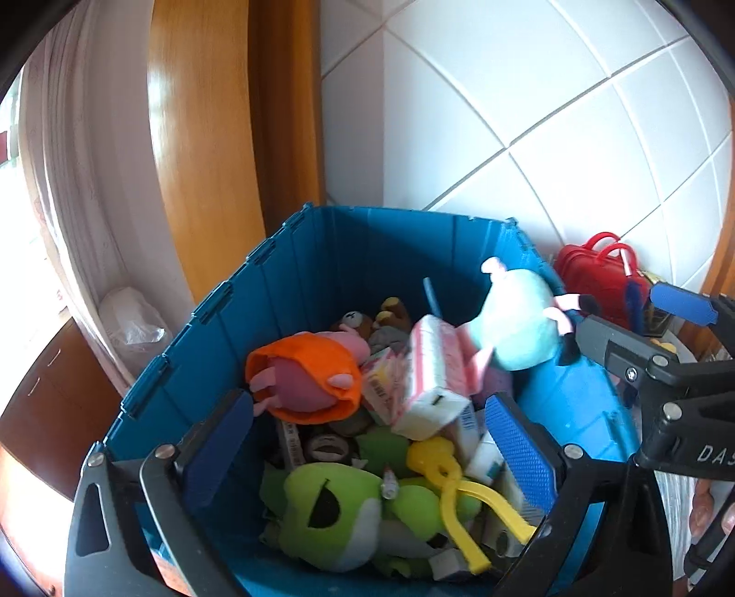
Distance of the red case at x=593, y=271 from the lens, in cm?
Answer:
Its depth is about 50.1 centimetres.
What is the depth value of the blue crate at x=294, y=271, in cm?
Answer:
Roughly 44.0 centimetres from the viewpoint.
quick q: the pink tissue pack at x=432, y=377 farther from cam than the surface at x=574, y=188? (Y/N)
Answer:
N
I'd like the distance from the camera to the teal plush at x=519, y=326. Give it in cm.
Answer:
Somewhere near 25.2 centimetres.
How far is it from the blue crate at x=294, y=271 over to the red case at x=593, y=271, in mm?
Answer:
The distance is about 650 millimetres.
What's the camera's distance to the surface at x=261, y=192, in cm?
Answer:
The camera is 53.4 centimetres from the surface at x=261, y=192.
